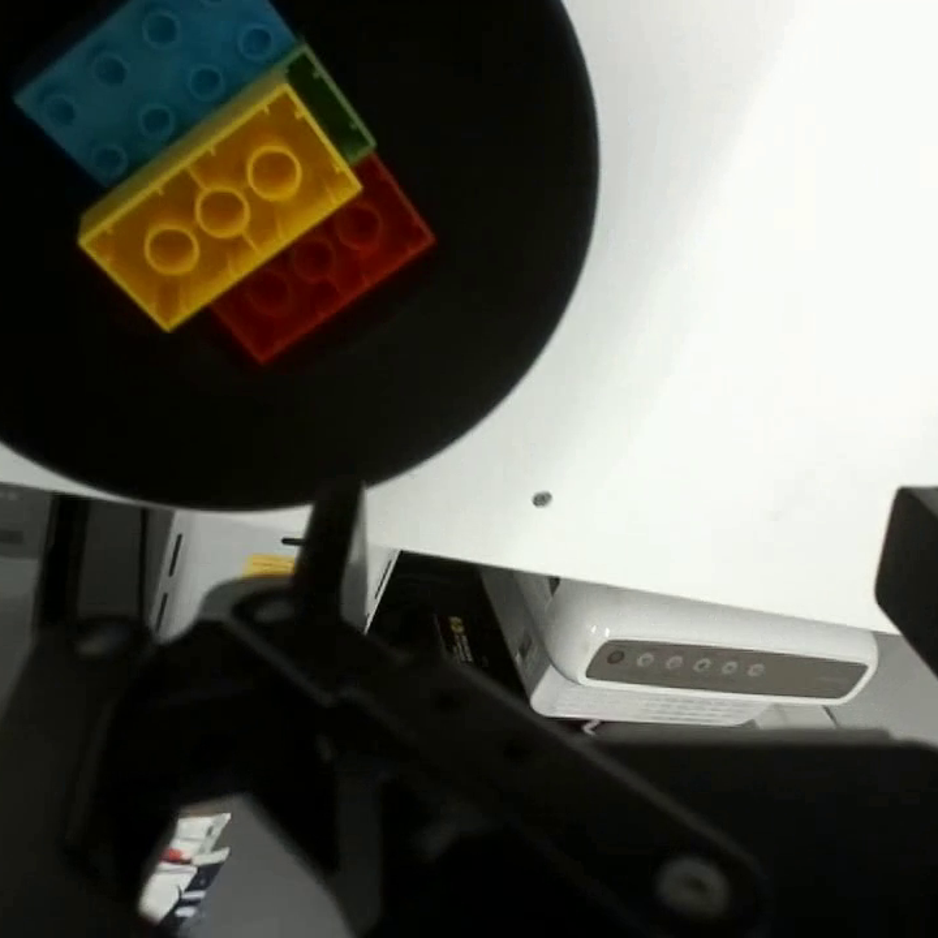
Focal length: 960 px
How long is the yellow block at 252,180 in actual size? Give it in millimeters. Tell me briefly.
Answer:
67mm end to end.
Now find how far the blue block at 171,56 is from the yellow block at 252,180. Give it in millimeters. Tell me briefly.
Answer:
Around 35mm, point to point.
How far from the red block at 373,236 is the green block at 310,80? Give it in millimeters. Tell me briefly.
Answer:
roughly 45mm
